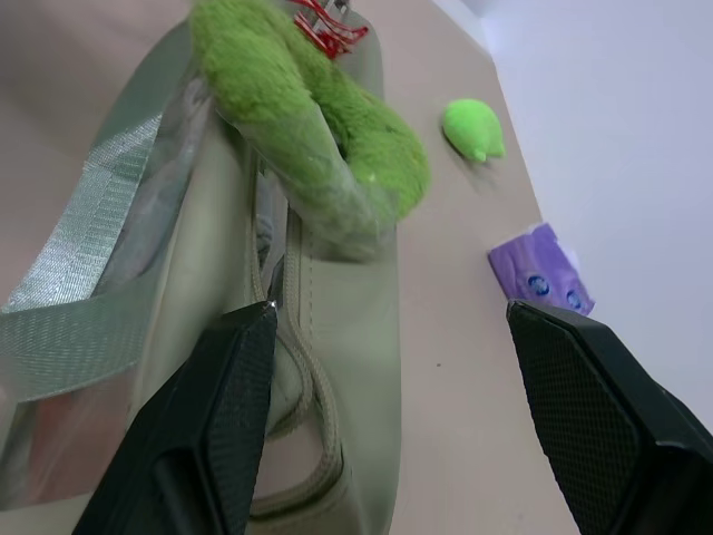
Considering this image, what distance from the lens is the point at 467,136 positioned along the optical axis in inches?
20.39

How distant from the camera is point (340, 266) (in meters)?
0.122

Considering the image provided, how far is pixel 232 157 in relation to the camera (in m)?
0.104

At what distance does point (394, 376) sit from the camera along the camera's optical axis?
11.3 cm

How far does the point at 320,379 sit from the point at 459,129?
47.2 cm

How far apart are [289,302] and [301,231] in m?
0.021

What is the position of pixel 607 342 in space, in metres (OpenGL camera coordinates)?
(0.043, -0.013, -0.073)

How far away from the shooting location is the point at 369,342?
114 mm

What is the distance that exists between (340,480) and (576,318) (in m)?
0.058

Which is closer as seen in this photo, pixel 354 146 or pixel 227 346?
pixel 227 346

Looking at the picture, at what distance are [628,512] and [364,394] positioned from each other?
5.7 cm

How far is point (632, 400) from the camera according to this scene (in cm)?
6.3

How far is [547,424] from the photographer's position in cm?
8.5

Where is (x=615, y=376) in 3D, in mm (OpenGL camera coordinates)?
(41, -17, -67)

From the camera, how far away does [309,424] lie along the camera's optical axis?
10.1 centimetres

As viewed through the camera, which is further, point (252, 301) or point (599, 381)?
point (252, 301)

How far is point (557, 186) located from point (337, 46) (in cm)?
59.3

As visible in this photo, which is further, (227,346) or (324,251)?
(324,251)

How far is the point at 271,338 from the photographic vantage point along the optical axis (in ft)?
0.314

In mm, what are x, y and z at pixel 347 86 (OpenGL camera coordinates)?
(-1, 55, -132)
